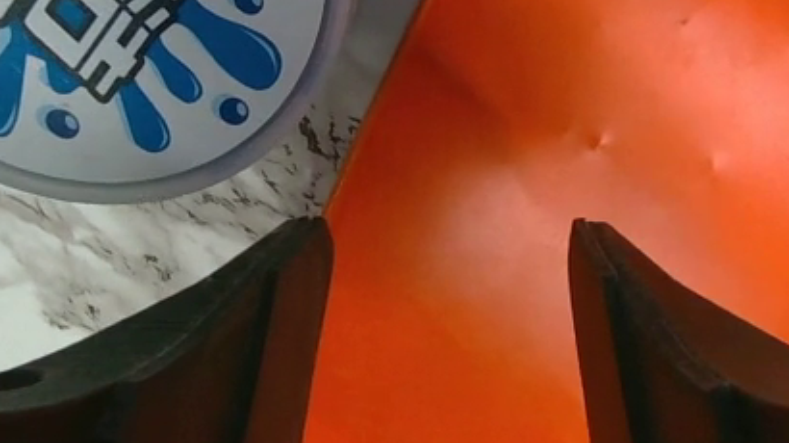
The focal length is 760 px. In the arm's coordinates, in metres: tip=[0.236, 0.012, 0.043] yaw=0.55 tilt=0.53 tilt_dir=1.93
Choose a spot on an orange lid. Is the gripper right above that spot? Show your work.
Orange lid: pixel (626, 60)
Going straight down, the gripper lands at: (438, 177)
Error right in the image ≈ 0.043 m
Error up in the image ≈ 0.026 m
Image right, in the arm's axes = (cos(yaw), sin(yaw)) = (cos(0.55), sin(0.55)) = (0.853, 0.523)
Image up, in the arm's axes = (-sin(yaw), cos(yaw)) = (-0.523, 0.853)
Move = error right × image right + error up × image up = 0.043 × (0.853, 0.523) + 0.026 × (-0.523, 0.853) = (0.023, 0.045) m
Goal = tip + move = (0.236, 0.012) + (0.023, 0.045) = (0.259, 0.057) m
Distance to move = √(0.023² + 0.045²) = 0.051 m
Lined up (within 0.02 m)? 0.051 ≥ 0.02, so no
